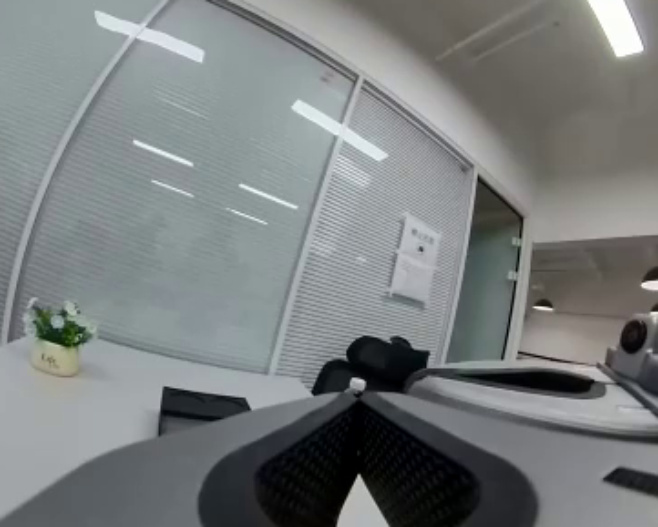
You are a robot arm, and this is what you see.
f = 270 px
camera-to-point [595, 411] distance	7.0 centimeters
camera-to-point [356, 320] distance	141.4 centimeters
camera-to-point [363, 367] distance	111.1 centimeters
camera-to-point [352, 349] distance	114.4 centimeters
camera-to-point [598, 261] distance	370.7 centimeters
camera-to-point [257, 422] distance	8.7 centimeters
